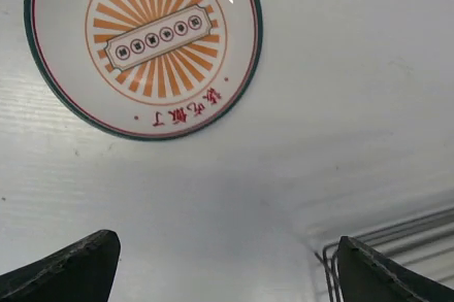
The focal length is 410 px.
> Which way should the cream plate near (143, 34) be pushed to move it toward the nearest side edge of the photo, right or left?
left
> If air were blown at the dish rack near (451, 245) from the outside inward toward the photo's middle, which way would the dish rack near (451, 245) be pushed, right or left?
left
